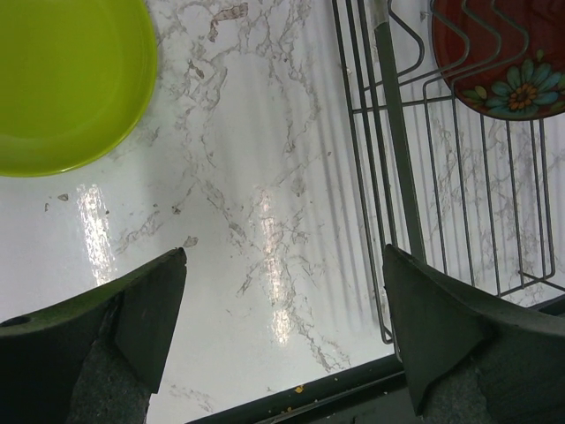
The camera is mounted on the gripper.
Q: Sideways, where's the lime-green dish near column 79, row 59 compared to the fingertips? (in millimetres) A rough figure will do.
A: 128 to the left
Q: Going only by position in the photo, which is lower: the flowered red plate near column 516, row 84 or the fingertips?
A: the fingertips
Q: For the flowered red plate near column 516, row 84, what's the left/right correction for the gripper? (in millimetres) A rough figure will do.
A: 162 to the right
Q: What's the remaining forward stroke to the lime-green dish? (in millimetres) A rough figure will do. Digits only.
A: 131
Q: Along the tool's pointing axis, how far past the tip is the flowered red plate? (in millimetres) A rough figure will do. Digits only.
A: 141
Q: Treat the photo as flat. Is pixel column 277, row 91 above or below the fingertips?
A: above
